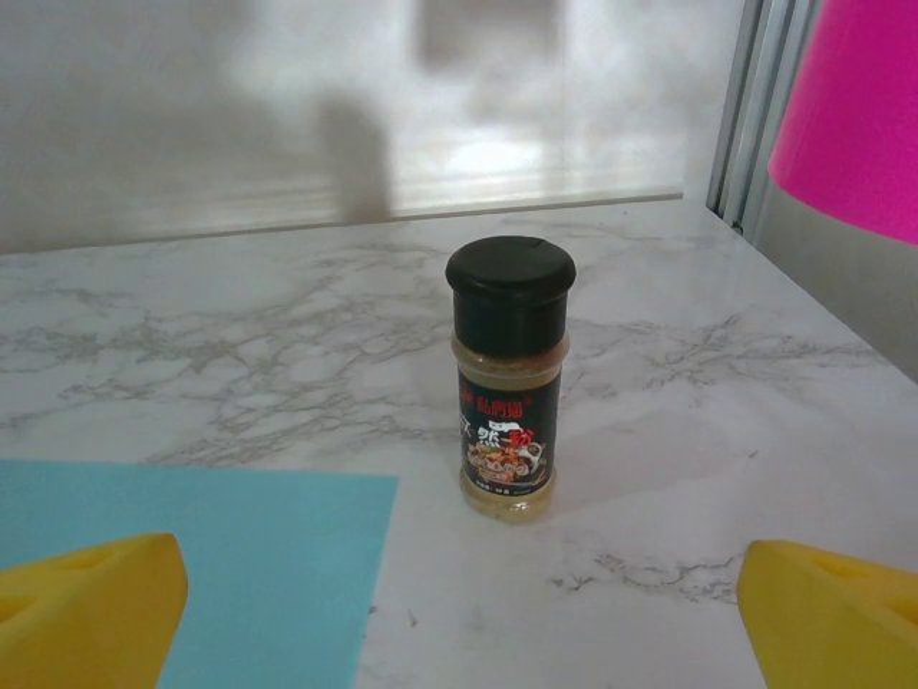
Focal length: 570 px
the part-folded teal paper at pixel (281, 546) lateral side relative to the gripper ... left
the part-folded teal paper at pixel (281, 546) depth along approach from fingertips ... 0.097 meters
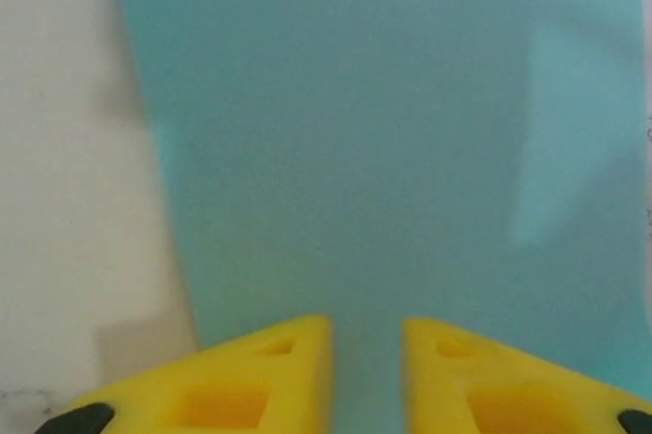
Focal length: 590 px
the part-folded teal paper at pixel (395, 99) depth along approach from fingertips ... 0.018 meters
